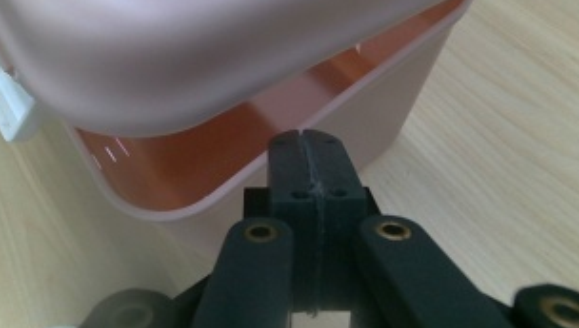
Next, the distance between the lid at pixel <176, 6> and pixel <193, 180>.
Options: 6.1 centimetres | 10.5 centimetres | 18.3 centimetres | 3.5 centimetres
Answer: 18.3 centimetres
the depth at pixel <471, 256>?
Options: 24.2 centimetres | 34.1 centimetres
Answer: 24.2 centimetres
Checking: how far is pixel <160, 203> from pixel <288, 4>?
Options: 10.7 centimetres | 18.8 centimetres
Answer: 18.8 centimetres
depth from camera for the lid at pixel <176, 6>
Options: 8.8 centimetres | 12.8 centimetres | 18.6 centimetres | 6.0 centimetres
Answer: 8.8 centimetres
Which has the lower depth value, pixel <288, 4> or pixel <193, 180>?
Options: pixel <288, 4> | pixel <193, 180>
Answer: pixel <288, 4>
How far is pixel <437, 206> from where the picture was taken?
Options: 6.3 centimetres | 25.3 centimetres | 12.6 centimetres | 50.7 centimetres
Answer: 25.3 centimetres
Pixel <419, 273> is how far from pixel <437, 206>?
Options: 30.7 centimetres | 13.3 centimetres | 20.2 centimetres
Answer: 20.2 centimetres
